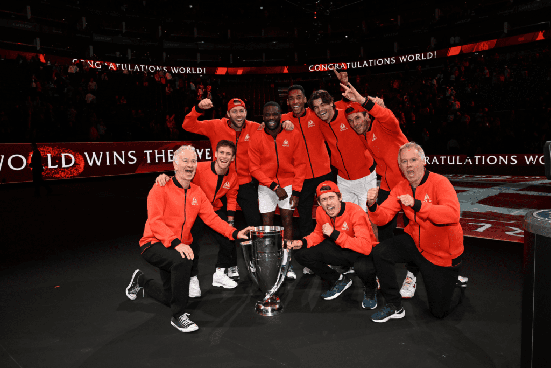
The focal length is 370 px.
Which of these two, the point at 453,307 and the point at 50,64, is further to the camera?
the point at 50,64

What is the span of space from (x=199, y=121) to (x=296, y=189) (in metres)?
1.50

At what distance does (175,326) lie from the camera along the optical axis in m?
2.98

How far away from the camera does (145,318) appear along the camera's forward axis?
10.3ft

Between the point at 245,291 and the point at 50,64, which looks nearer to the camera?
the point at 245,291

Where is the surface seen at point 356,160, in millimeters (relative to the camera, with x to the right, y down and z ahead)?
(899, -257, 4141)

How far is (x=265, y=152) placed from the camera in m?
4.27

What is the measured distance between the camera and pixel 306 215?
4320mm

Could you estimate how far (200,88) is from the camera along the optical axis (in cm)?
2058

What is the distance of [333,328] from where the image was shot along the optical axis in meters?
2.90

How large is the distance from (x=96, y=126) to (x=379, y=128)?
43.5ft

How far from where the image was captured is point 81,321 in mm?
3090

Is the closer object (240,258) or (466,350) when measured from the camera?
(466,350)

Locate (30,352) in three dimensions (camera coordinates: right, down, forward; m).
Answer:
(-1.72, 1.18, 2.62)

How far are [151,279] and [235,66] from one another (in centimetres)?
3065

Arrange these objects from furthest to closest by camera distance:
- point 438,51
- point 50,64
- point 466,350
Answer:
point 438,51
point 50,64
point 466,350

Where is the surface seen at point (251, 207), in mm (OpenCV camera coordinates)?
(-282, 273, 4297)

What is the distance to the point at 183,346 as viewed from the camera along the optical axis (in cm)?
268

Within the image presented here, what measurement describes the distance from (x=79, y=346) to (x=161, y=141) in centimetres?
1329

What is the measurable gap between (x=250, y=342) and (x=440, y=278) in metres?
1.57

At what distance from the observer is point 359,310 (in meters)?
3.22

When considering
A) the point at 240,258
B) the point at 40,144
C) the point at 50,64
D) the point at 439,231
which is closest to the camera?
the point at 439,231

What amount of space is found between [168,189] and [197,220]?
66 centimetres
